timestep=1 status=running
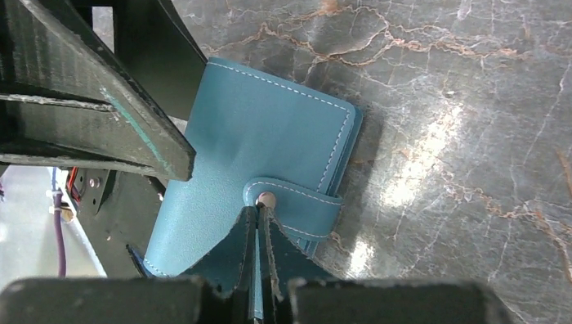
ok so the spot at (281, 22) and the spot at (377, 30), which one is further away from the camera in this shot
The spot at (281, 22)
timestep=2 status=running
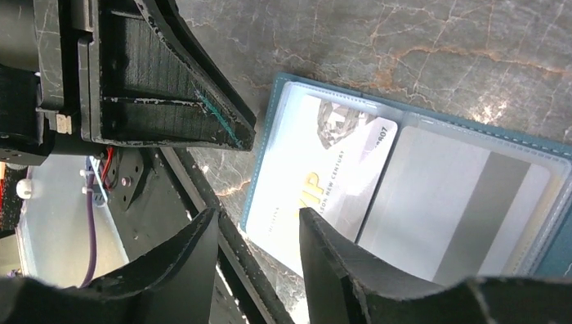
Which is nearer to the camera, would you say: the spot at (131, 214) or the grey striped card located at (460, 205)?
The grey striped card located at (460, 205)
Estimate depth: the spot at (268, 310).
22.7 centimetres
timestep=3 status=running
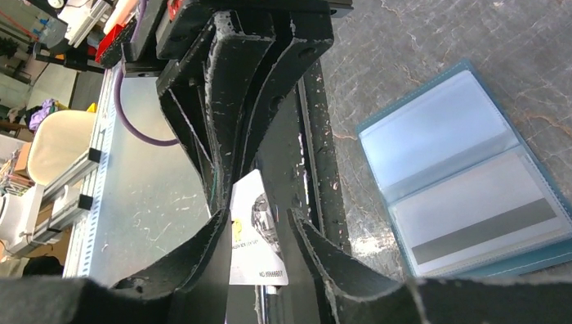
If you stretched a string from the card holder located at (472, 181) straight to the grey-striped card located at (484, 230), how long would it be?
3.4 centimetres
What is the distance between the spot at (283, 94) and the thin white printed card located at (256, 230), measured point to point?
6.6 centimetres
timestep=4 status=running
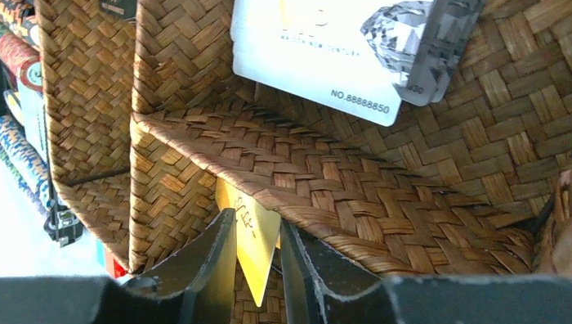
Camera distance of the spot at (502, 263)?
10.7 centimetres
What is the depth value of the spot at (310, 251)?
9.5 centimetres
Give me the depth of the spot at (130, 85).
26.3 centimetres
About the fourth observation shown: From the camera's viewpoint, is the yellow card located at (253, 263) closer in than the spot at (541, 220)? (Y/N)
N
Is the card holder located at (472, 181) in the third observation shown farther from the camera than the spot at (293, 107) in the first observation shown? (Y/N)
Y
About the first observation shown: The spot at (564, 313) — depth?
12.2 centimetres
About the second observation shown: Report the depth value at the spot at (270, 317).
22.5 centimetres
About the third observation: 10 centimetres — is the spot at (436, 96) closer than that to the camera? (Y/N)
N
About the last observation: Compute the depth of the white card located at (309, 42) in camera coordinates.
14.7 centimetres
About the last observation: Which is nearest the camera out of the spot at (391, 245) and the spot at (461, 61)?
The spot at (391, 245)
